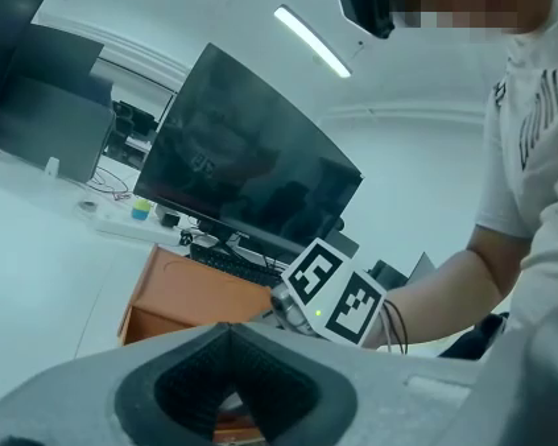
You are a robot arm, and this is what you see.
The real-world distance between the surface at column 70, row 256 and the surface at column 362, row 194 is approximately 123.2 inches.
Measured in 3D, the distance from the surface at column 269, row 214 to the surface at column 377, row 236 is 93.0 inches.
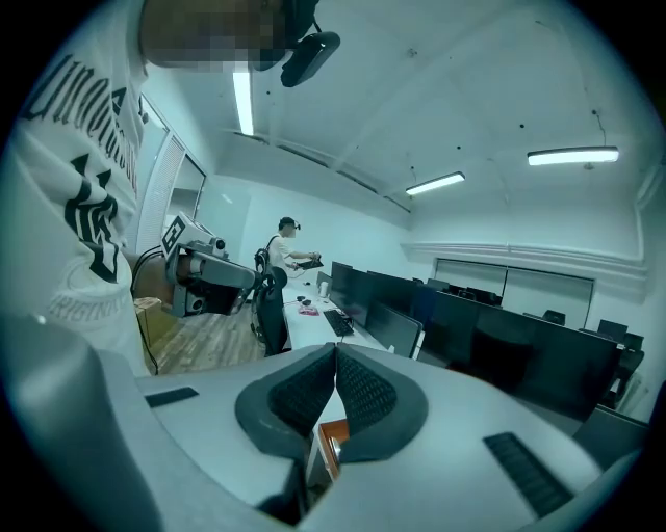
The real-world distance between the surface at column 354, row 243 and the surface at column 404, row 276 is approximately 76.2 inches.
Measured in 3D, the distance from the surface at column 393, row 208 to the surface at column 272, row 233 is 130.9 inches.
